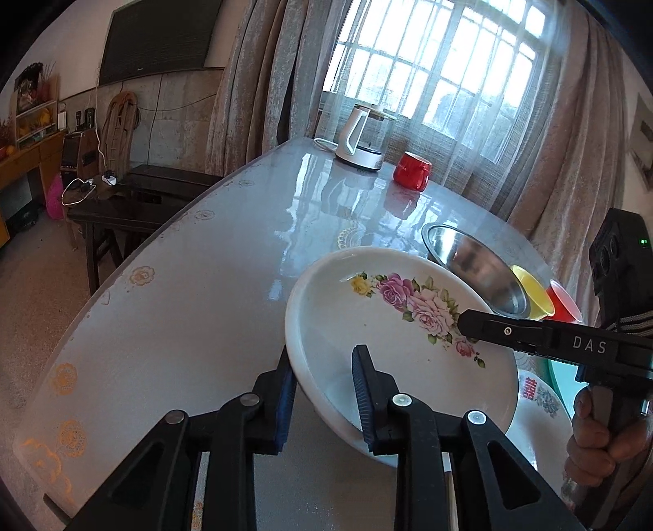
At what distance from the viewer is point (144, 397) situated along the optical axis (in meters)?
0.118

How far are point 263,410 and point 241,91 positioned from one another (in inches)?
47.09

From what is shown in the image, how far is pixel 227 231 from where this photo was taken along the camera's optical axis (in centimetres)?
26.3

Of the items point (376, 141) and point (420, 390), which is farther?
point (376, 141)

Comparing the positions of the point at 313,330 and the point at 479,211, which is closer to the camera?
the point at 313,330

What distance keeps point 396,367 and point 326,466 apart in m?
0.076

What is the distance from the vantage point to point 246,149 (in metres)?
1.005

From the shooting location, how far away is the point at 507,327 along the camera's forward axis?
12.2 centimetres

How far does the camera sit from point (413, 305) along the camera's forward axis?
0.563 feet

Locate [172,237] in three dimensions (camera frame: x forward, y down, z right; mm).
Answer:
(232, -51, -165)

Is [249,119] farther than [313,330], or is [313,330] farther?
[249,119]

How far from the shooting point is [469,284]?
32.3 cm

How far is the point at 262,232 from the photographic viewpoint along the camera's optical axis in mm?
278

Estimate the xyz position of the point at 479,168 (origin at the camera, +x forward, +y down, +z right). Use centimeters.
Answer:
(93.8, -55.8, 74.4)

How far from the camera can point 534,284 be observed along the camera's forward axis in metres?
0.345

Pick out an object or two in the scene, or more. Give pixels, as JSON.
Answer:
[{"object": "red bowl", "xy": [565, 302]}, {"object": "gold lace-pattern cover", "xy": [196, 294]}, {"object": "white-handled glass kettle", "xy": [361, 137]}]

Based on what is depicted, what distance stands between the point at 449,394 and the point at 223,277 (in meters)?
0.203

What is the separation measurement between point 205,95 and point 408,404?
4.734ft
